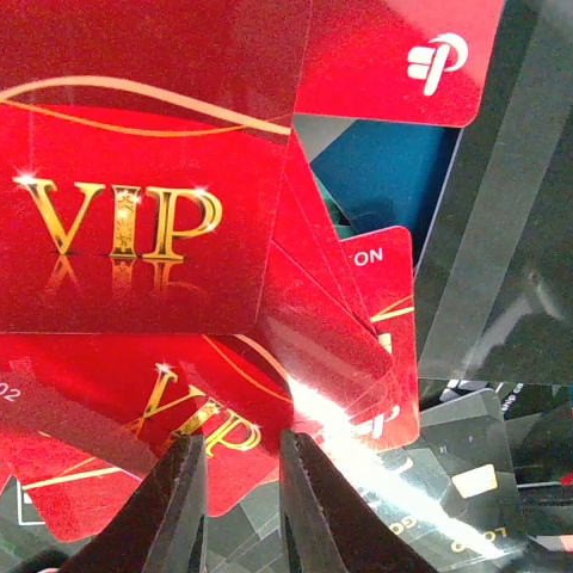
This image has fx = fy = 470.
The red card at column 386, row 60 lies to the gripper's right.
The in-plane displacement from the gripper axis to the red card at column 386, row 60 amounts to 0.022 m right and 0.074 m up.
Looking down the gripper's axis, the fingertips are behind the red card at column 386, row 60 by 0.010 m.
